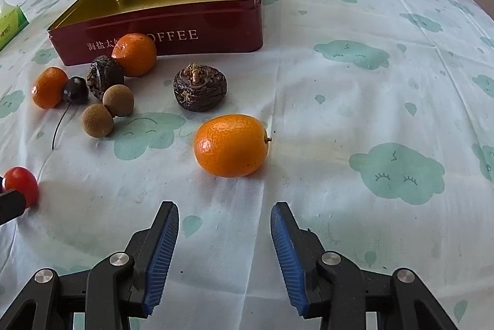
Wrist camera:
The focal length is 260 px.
- Rotate this image 180 degrees: would the small oval orange citrus fruit at (231, 145) then appear lower than the dark purple fruit at (74, 89)?
[1] yes [2] no
- 2
- For a viewer looking at a mirror reflection of this photo, which item sits on the left-hand side, the small oval orange citrus fruit at (231, 145) or the dark purple fruit at (74, 89)?
[1] the dark purple fruit [2] the small oval orange citrus fruit
- 2
- If a background remover erased everything farther away than the nearer of the dark purple fruit at (74, 89) and the small oval orange citrus fruit at (231, 145), would the dark purple fruit at (74, 89) be erased?
[1] yes [2] no
- 1
- Suppose a toy car drives from the dark purple fruit at (74, 89) straight to the photo's left side. Does it have to cross the middle of the photo?
[1] yes [2] no
- 2
- A laser rangefinder at the camera fires one pulse that strikes both the dark purple fruit at (74, 89) and the small oval orange citrus fruit at (231, 145). Does the reflection off the dark purple fruit at (74, 89) come back later?
[1] yes [2] no
- 1
